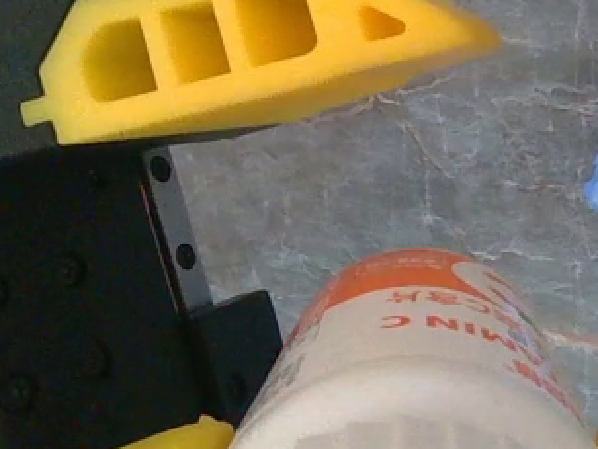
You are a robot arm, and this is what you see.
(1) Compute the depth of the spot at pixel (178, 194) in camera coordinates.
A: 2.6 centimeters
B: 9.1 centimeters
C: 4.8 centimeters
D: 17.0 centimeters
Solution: D
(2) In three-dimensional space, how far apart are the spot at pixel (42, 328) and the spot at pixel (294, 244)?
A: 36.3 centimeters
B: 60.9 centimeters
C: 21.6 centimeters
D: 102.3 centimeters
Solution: C
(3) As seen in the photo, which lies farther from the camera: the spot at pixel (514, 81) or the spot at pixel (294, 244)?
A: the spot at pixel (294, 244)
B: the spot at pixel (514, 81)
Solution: A
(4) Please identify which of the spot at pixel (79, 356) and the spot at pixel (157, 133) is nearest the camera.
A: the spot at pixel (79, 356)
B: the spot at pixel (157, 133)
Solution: B
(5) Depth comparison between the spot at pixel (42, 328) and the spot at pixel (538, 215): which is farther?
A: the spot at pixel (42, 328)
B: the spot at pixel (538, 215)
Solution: B
